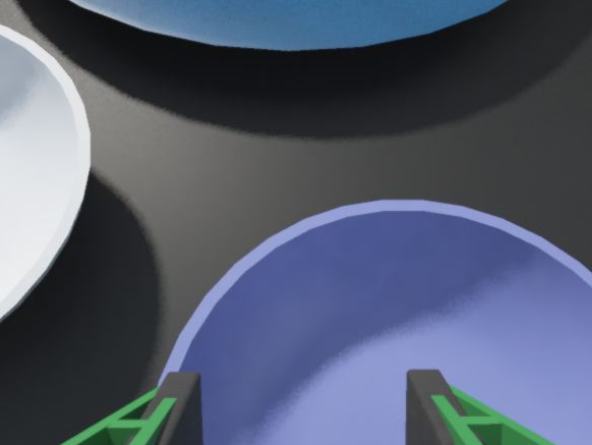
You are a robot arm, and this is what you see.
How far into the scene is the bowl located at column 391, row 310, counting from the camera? 140 mm
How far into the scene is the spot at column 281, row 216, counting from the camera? 157 mm
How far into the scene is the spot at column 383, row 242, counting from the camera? 135 mm
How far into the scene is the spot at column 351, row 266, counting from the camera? 136 mm
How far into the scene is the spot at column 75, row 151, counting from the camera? 139 mm
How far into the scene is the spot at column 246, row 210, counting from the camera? 158 mm
